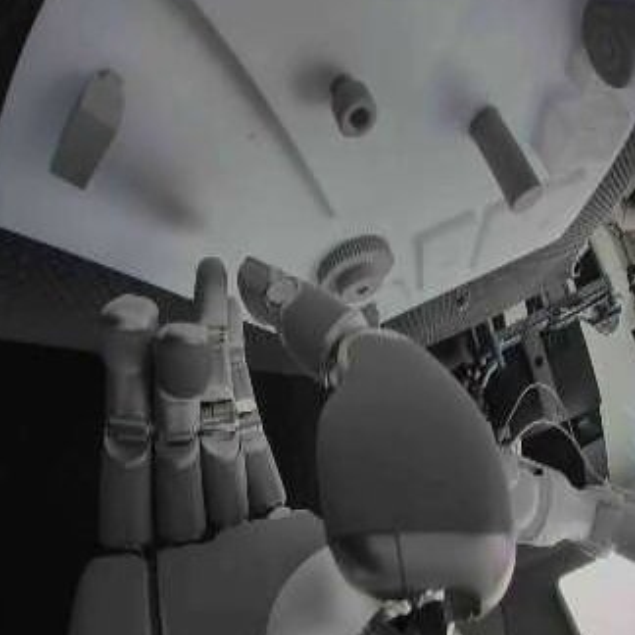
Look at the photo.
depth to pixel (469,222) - 7.4 inches.
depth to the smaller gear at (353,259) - 7.3 inches.
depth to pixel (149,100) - 2.7 inches.
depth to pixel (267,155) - 4.2 inches.
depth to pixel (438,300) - 14.7 inches.
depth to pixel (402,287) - 11.1 inches.
